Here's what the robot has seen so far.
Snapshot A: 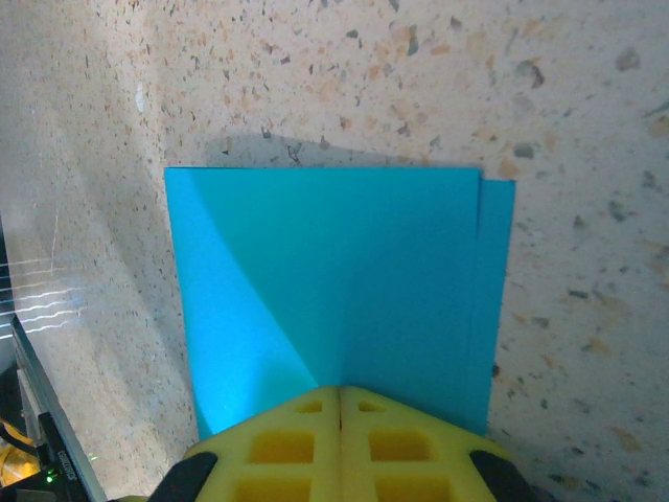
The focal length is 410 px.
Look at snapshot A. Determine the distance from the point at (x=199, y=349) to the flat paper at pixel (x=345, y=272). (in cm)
7.8
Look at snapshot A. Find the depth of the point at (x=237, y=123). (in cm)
11.1
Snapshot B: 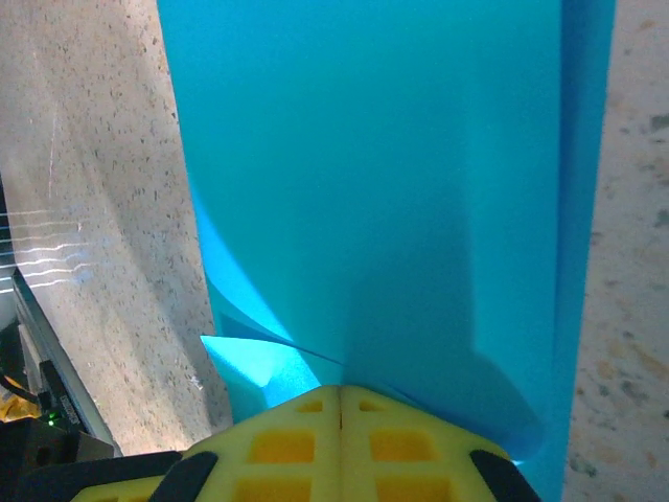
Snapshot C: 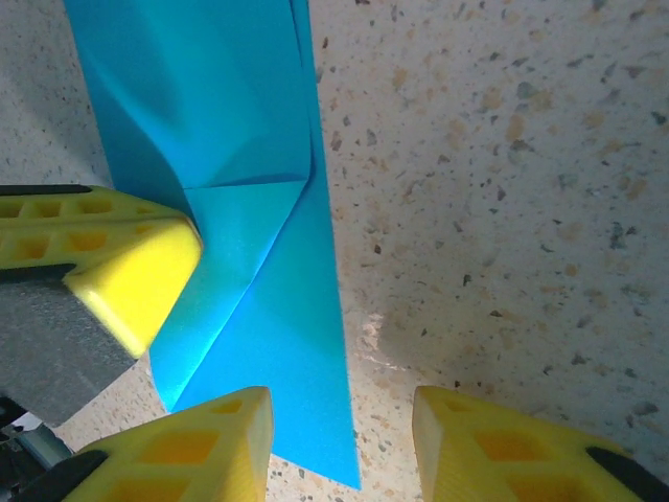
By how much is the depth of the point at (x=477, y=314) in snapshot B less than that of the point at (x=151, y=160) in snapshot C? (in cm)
8.0
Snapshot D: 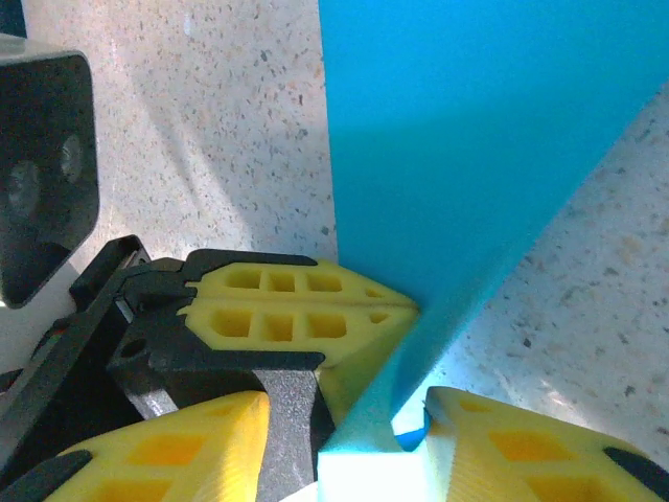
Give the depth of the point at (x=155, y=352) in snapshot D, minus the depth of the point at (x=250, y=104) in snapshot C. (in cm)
-2.4
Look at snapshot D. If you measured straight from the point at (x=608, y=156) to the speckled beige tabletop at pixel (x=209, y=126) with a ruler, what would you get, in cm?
17.3
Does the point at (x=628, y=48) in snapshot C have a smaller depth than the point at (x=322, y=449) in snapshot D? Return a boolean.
True
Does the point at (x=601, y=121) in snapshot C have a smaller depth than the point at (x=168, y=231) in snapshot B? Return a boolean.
True
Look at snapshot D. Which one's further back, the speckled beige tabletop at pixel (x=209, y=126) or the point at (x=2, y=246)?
speckled beige tabletop at pixel (x=209, y=126)
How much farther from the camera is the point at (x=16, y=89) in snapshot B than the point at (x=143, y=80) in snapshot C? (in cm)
18.7
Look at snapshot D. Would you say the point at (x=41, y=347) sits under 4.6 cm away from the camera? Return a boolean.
False
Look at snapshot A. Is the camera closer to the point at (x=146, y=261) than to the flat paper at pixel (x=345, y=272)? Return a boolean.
False
